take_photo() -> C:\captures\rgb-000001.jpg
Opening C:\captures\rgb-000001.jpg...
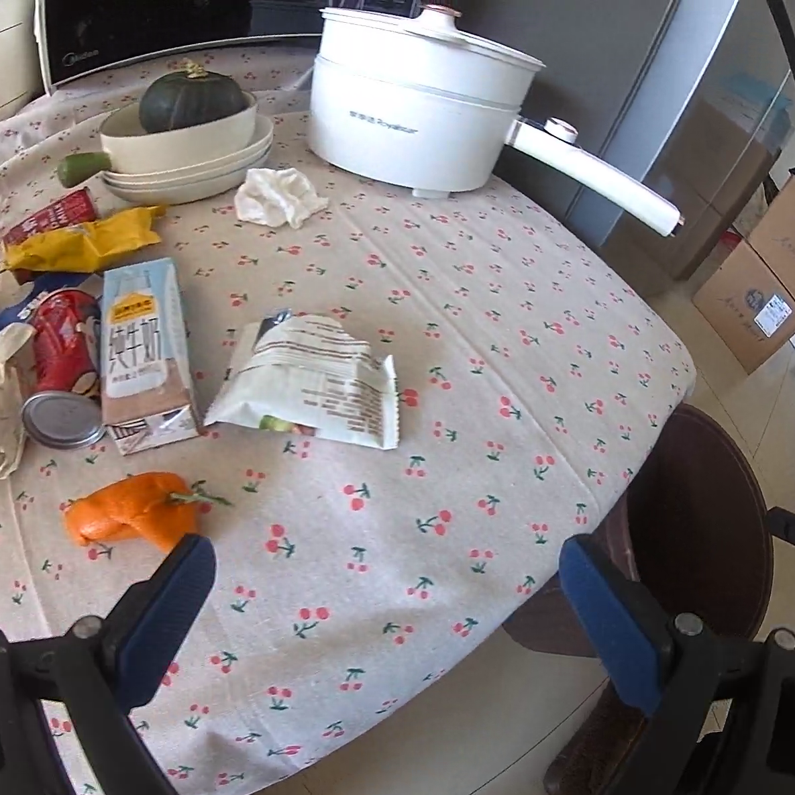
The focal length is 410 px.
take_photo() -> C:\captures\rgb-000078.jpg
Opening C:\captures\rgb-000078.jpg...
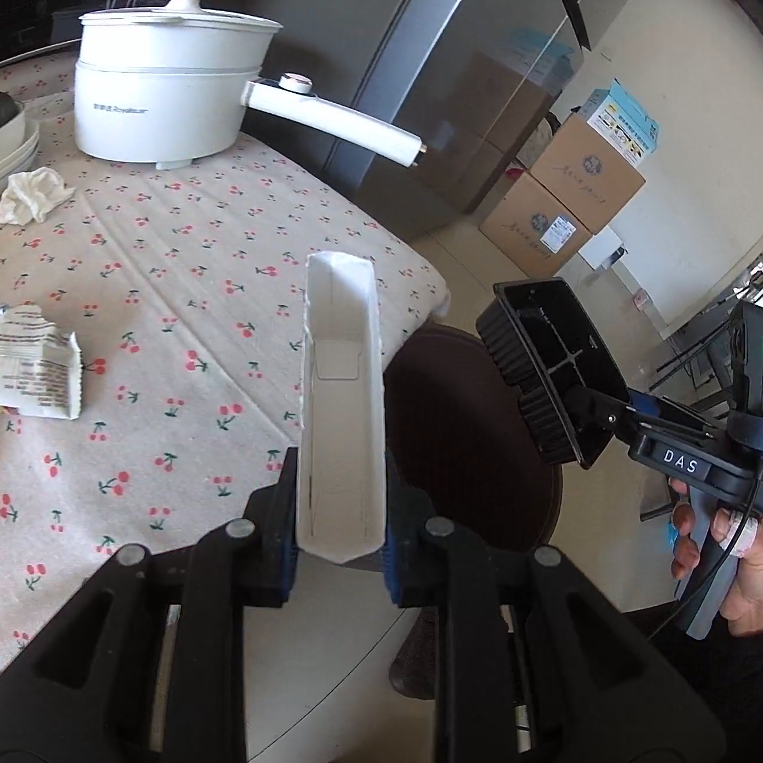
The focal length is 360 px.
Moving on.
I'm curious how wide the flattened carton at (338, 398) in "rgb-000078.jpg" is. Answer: 2.3 cm
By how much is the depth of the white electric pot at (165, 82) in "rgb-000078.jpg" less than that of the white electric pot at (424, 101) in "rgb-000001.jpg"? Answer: 5.0 cm
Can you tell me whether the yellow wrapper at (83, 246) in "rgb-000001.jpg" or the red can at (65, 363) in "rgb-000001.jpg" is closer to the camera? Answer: the red can
